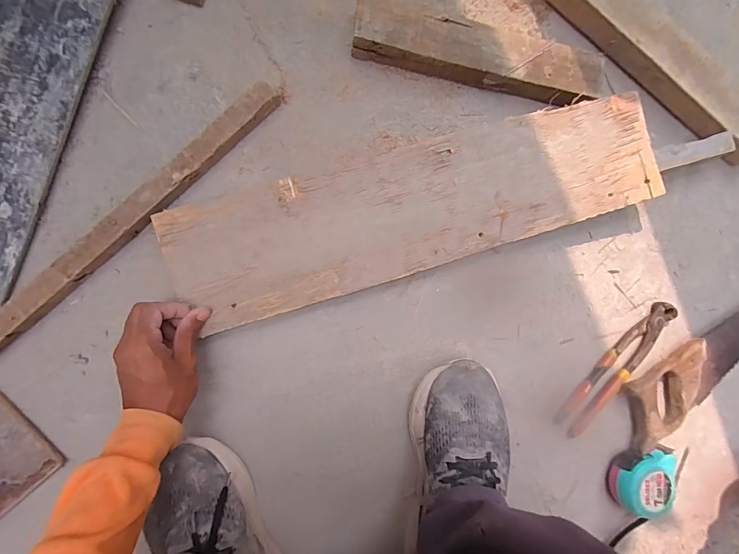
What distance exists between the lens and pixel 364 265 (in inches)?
17.30

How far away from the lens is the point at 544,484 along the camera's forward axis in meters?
0.499

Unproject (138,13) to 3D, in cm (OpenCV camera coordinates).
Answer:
(-26.2, -29.8, 42.6)

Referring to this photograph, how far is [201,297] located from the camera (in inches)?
16.62

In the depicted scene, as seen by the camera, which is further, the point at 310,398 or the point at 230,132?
the point at 310,398

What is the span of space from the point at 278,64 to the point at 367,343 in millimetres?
353

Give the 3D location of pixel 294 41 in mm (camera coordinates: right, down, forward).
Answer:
(-90, -282, 451)

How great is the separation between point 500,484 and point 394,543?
0.557ft

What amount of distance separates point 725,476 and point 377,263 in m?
0.578

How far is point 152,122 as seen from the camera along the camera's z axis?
0.431 metres

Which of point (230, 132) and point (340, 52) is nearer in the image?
point (230, 132)

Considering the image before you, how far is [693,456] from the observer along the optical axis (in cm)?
52.1

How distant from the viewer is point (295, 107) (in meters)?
0.452

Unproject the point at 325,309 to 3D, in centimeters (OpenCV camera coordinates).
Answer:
(-5.4, 4.0, 46.0)

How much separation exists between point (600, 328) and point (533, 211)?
191mm

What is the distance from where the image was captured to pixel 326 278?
435 mm

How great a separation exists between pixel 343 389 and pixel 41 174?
0.412m

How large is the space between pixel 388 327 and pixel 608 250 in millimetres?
317

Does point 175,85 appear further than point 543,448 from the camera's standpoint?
No

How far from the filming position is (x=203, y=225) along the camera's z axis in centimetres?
42.3

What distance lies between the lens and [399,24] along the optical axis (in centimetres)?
42.5
